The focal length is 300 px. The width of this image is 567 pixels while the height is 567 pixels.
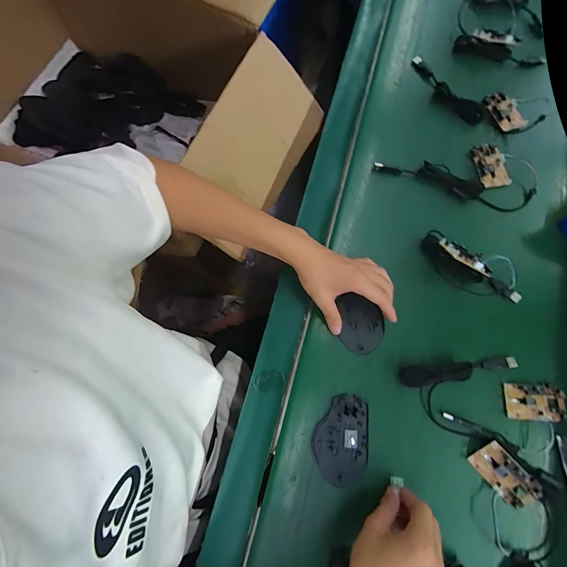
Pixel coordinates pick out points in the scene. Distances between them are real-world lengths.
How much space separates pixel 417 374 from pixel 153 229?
38.3cm

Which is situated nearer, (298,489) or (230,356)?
(298,489)

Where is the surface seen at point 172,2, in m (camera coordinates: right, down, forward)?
(-0.206, -0.522, 0.553)

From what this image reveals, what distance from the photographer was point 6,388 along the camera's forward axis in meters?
0.163

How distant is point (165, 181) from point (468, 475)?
21.50 inches

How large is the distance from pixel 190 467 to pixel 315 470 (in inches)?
6.40

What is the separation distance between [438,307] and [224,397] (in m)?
0.390

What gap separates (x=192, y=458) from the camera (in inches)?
15.46

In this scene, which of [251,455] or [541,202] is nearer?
[251,455]

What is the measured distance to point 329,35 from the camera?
1.299 m

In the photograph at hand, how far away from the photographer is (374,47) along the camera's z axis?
568 mm

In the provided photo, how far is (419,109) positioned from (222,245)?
0.438 meters

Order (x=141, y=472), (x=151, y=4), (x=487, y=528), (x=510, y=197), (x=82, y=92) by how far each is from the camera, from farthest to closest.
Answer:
(x=82, y=92) → (x=151, y=4) → (x=510, y=197) → (x=487, y=528) → (x=141, y=472)

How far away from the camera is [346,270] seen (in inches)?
15.42

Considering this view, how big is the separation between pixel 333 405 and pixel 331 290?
0.157 metres

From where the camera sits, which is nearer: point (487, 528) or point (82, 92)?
point (487, 528)

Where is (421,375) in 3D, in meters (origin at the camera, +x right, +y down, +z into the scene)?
(0.188, 0.126, 0.405)

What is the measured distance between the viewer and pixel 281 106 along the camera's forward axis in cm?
52.3

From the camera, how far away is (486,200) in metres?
0.498

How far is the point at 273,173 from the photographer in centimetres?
55.4

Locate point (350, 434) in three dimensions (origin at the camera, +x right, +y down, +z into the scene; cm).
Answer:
(9.0, 20.3, 40.1)

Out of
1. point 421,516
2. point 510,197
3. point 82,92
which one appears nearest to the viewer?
point 421,516

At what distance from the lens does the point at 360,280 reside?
0.391 metres
